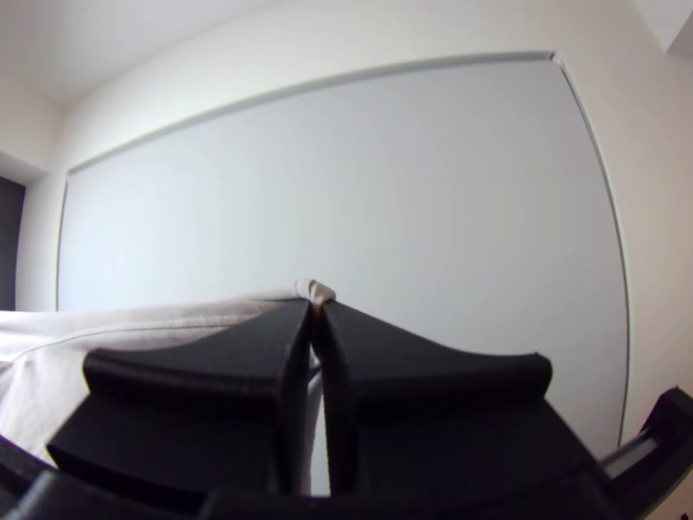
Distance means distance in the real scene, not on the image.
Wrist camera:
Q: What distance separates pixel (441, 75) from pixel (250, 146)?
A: The distance is about 20 in.
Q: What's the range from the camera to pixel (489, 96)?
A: Close to 26 in.
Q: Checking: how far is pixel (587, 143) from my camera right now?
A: About 23 in.
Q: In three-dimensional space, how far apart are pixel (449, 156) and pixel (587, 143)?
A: Approximately 14 in.
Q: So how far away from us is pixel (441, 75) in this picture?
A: Estimated at 27 in.
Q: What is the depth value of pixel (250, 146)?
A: Around 30 in.
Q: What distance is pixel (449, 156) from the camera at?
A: Approximately 26 in.
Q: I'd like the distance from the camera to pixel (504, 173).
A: Its depth is about 25 in.
